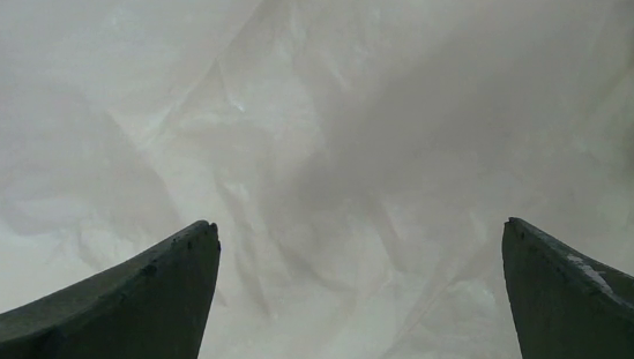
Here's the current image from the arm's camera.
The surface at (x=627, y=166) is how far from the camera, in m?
0.205m

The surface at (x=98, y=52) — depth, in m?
0.200m

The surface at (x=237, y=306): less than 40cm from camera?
yes

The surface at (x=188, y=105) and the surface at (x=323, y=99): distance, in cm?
5.4cm

